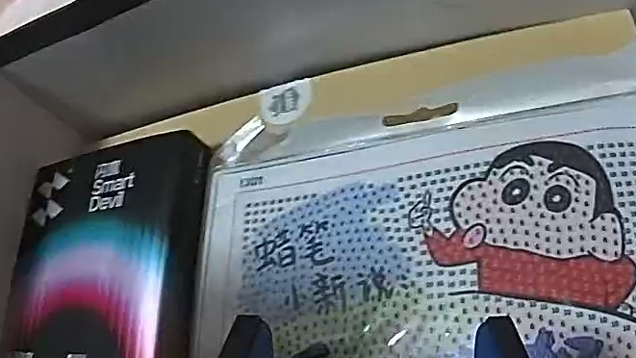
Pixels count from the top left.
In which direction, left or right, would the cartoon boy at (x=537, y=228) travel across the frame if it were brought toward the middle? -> Left.
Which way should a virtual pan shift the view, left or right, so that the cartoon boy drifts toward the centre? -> Right.
